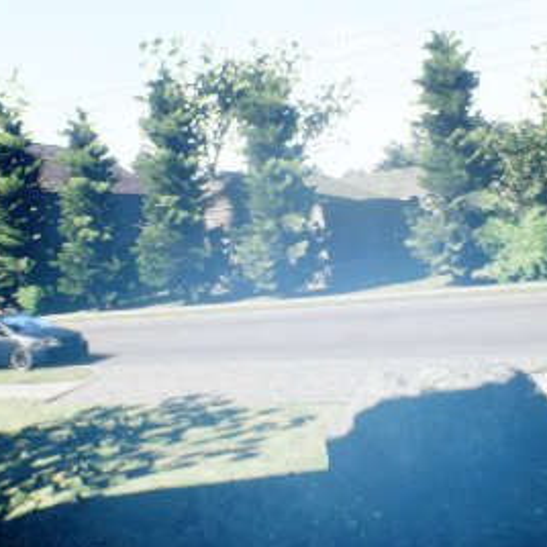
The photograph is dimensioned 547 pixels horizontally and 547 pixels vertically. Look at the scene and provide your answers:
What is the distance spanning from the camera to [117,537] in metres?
7.86

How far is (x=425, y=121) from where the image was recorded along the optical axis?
27.3 m

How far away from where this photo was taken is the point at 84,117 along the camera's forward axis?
35.3m

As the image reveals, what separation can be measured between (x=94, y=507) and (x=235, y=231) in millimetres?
23269

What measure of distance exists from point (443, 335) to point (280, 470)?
895 centimetres

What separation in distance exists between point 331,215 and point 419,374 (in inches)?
1053

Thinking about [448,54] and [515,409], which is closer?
[515,409]

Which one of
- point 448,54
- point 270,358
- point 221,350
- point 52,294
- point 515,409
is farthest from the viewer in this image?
point 52,294

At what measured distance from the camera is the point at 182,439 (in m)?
11.0

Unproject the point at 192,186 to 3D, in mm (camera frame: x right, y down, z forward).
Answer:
(-3944, -4404, 32951)

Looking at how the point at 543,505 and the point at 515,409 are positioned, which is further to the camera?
the point at 515,409

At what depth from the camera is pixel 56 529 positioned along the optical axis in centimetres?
857

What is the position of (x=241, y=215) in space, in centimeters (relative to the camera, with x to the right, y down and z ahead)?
(-165, -327, 3612)

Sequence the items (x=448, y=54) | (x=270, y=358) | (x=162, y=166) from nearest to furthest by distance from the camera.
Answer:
(x=270, y=358) → (x=448, y=54) → (x=162, y=166)

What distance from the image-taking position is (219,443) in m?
10.5

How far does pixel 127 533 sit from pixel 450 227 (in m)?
20.9

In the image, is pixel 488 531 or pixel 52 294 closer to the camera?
pixel 488 531

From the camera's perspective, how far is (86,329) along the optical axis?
93.7ft

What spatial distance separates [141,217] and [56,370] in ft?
117

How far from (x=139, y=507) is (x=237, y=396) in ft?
16.0

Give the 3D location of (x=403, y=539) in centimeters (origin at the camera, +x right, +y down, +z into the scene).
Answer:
(131, 264, 662)

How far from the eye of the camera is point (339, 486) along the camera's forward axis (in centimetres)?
816

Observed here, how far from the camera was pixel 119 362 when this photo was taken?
19.2m
